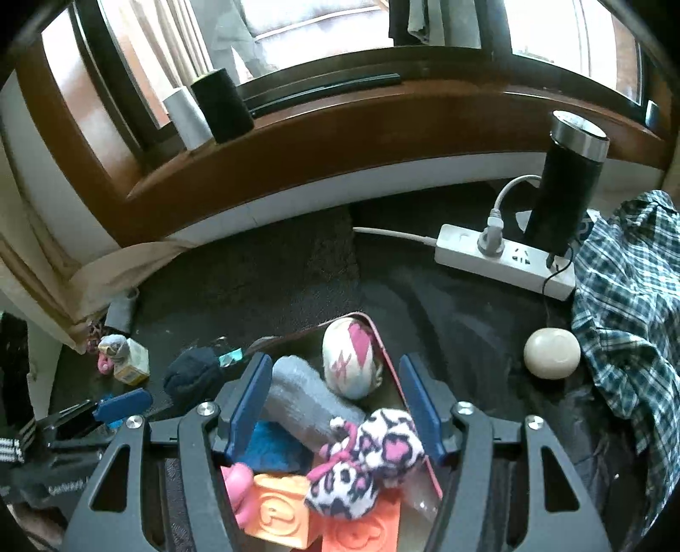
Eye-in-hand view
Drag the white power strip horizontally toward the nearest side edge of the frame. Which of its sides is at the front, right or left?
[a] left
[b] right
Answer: [b] right
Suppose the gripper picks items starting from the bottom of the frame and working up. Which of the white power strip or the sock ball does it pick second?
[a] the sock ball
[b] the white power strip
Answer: [b] the white power strip
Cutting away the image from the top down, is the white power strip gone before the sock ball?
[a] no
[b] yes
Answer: [b] yes
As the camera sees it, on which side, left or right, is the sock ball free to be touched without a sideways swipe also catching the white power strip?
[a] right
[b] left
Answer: [b] left
